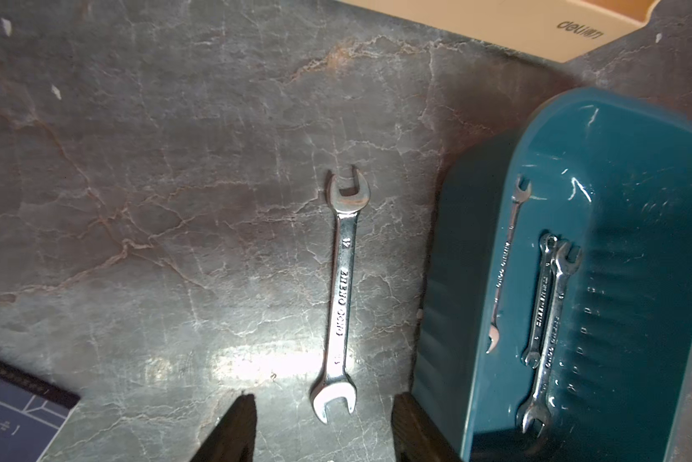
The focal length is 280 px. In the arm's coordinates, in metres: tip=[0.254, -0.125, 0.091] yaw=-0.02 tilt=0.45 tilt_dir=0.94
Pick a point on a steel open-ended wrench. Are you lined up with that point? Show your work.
Steel open-ended wrench: pixel (342, 295)
Spot straight below the gripper: (289, 321)
Error right in the picture ≈ 0.033 m
Error up in the picture ≈ 0.015 m
Picture right, in the arm's axes = (cos(yaw), sin(yaw)) = (cos(-0.02), sin(-0.02)) = (1.000, -0.020)
Picture up, in the arm's axes = (-sin(yaw), cos(yaw)) = (0.020, 1.000)
Move = error right * picture right + error up * picture up = 0.033 * (1.000, -0.020) + 0.015 * (0.020, 1.000) = (0.033, 0.014) m
New position = tip + move = (0.254, -0.125) + (0.033, 0.014) = (0.287, -0.111) m
Length of the move = sqrt(0.033^2 + 0.014^2) = 0.036 m
Lined up (within 0.02 m)? 0.036 >= 0.02, so no
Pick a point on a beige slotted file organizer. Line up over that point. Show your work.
Beige slotted file organizer: pixel (511, 16)
Spot straight below the gripper: (289, 321)
Error right in the picture ≈ 0.123 m
Error up in the picture ≈ 0.164 m
Picture right, in the arm's axes = (cos(yaw), sin(yaw)) = (cos(-0.02), sin(-0.02)) = (1.000, -0.020)
Picture up, in the arm's axes = (-sin(yaw), cos(yaw)) = (0.020, 1.000)
Move = error right * picture right + error up * picture up = 0.123 * (1.000, -0.020) + 0.164 * (0.020, 1.000) = (0.126, 0.162) m
New position = tip + move = (0.254, -0.125) + (0.126, 0.162) = (0.380, 0.037) m
Length of the move = sqrt(0.126^2 + 0.162^2) = 0.205 m
Lined up before the move (within 0.02 m)? 0.205 >= 0.02, so no
